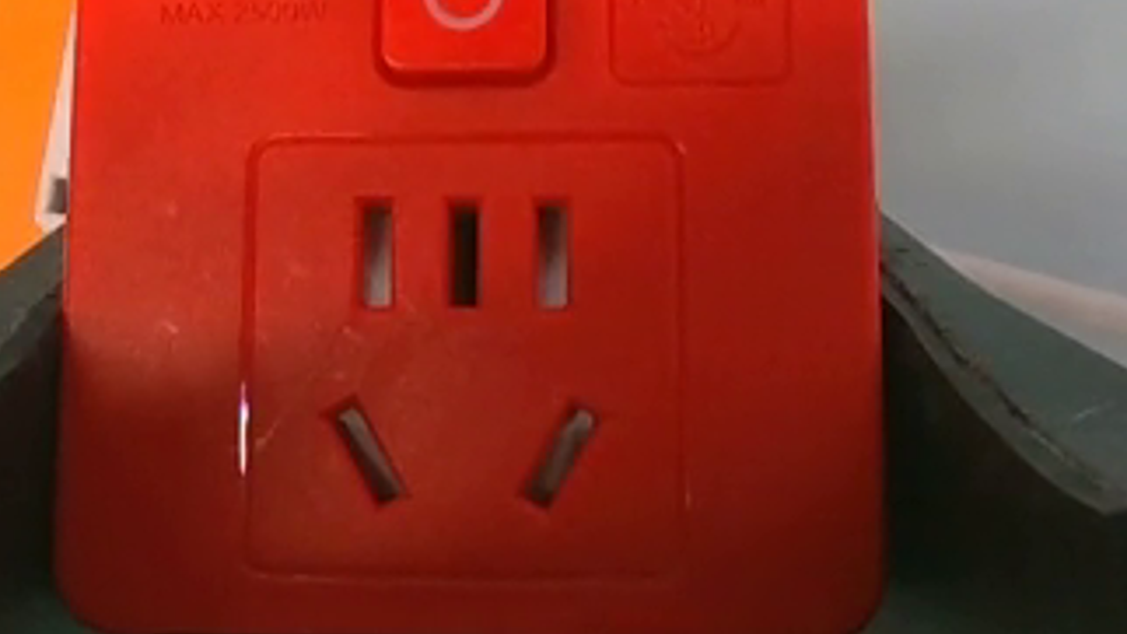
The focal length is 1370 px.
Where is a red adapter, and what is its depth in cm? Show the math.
Position in the image: (474, 232)
Edge pixels: (68, 241), (876, 241)
Span in the image = 876 - 68 = 808 px
Actual span ≈ 6.5 cm
Distance from the camera = focal length * actual span / span in the image = 1370 * 6.5 / 808 = 11.0 cm
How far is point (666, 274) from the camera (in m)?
0.108
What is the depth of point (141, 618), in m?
0.105
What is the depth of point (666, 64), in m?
0.111
